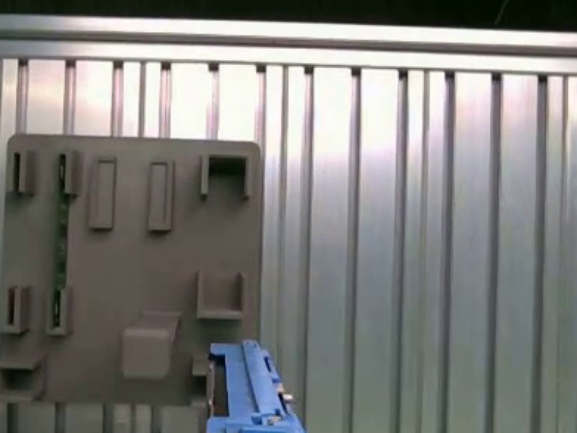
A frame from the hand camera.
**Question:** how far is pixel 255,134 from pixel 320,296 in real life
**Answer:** ~14.5 centimetres

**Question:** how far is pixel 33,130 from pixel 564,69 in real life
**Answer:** ~44.9 centimetres

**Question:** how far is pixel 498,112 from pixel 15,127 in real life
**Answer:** ~40.5 centimetres

